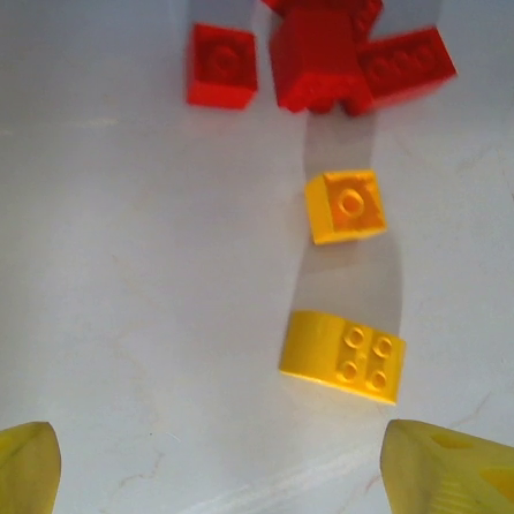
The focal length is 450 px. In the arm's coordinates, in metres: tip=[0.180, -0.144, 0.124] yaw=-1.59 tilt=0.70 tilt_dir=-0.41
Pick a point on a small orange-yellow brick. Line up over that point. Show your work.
Small orange-yellow brick: at (346, 206)
Spot straight below the gripper: (142, 402)
Error right in the picture ≈ 0.093 m
Error up in the picture ≈ 0.091 m
Picture right, in the arm's axes = (cos(yaw), sin(yaw)) = (cos(-1.59), sin(-1.59)) = (-0.019, -1.000)
Picture up, in the arm's axes = (-sin(yaw), cos(yaw)) = (1.000, -0.019)
Move = error right × picture right + error up × picture up = 0.093 × (-0.019, -1.000) + 0.091 × (1.000, -0.019) = (0.089, -0.095) m
Goal = tip + move = (0.180, -0.144) + (0.089, -0.095) = (0.269, -0.239) m
Distance to move = √(0.089² + (-0.095)²) = 0.130 m
Lined up before moving (within 0.02 m)? 0.130 ≥ 0.02, so no
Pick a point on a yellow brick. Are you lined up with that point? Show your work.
Yellow brick: at (342, 357)
Spot straight below the gripper: (142, 402)
Error right in the picture ≈ 0.090 m
Error up in the picture ≈ 0.019 m
Picture right, in the arm's axes = (cos(yaw), sin(yaw)) = (cos(-1.59), sin(-1.59)) = (-0.019, -1.000)
Picture up, in the arm's axes = (-sin(yaw), cos(yaw)) = (1.000, -0.019)
Move = error right × picture right + error up × picture up = 0.090 × (-0.019, -1.000) + 0.019 × (1.000, -0.019) = (0.017, -0.090) m
Goal = tip + move = (0.180, -0.144) + (0.017, -0.090) = (0.197, -0.234) m
Distance to move = √(0.017² + (-0.090)²) = 0.092 m
Lined up (within 0.02 m)? 0.092 ≥ 0.02, so no
